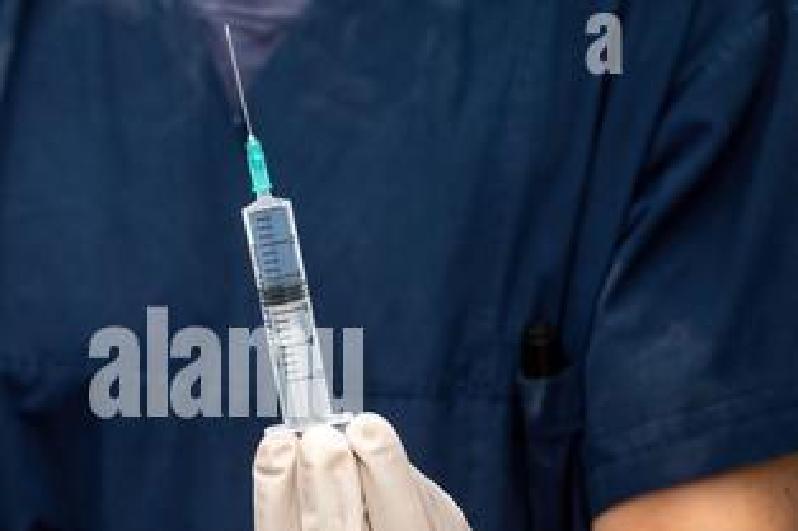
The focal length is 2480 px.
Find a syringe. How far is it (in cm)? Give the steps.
Position in the image: (280, 290)
Edge pixels: (224, 26), (311, 423)
Apparent size = √((311 - 224)² + (423 - 26)²) = 406 px
Physical size ≈ 14.6 cm
Depth = focal length × physical size / apparent size = 2480 × 14.6 / 406 = 89.2 cm
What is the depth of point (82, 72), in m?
1.104
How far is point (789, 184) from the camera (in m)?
1.042
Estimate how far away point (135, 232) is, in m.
1.084
